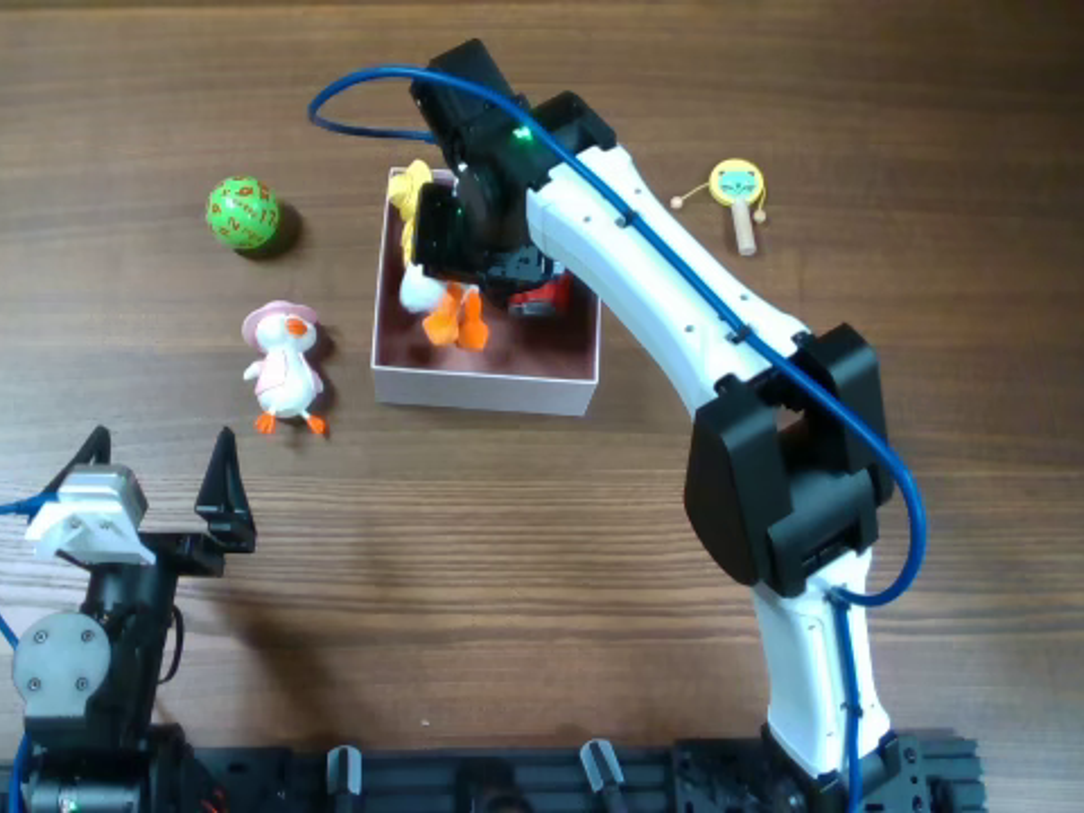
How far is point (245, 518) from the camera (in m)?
0.732
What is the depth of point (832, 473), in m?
0.535
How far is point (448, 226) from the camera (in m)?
0.783
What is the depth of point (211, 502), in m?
0.686
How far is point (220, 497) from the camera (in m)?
0.689
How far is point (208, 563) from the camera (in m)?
0.707
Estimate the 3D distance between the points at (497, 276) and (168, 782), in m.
0.423
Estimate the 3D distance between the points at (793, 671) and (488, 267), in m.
0.357
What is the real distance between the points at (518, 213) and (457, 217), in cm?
14.1
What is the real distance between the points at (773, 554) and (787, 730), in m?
0.209
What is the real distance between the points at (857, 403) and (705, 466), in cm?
7.9
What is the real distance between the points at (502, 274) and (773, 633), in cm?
32.9
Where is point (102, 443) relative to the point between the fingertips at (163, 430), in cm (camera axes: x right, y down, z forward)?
-4.7, 1.0, 0.8
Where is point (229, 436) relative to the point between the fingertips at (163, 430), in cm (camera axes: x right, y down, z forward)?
5.0, 0.5, -1.2
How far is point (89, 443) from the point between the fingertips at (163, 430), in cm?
5.3
